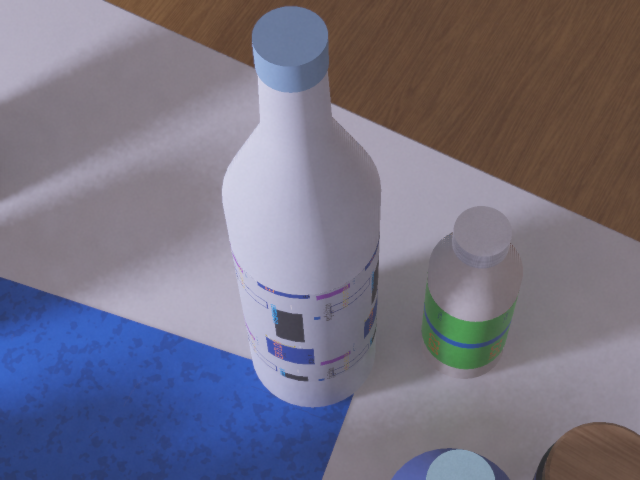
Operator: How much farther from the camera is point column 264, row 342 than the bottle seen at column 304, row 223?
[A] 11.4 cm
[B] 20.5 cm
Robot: [A] 11.4 cm
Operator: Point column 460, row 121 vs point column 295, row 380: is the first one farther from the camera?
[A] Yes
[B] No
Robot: [A] Yes
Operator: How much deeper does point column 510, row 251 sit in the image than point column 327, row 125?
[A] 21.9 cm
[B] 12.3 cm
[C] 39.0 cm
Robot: [B] 12.3 cm
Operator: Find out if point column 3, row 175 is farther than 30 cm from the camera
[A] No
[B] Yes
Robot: [B] Yes
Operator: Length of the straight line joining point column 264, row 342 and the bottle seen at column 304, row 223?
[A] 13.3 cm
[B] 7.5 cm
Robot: [A] 13.3 cm
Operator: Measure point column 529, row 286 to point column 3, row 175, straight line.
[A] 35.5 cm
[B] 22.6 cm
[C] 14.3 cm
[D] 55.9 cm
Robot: [A] 35.5 cm
